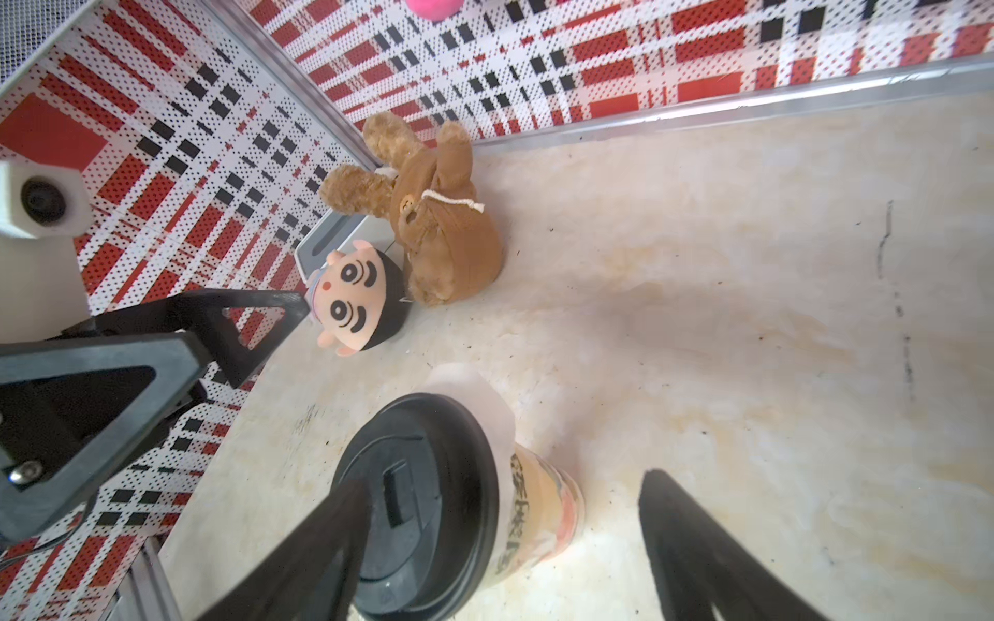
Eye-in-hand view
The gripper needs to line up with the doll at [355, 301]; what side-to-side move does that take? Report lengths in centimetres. left 17.7 cm
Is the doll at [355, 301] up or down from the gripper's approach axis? down
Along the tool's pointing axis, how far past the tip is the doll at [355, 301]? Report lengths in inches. 12.3 in
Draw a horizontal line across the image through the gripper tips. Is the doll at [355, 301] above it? yes
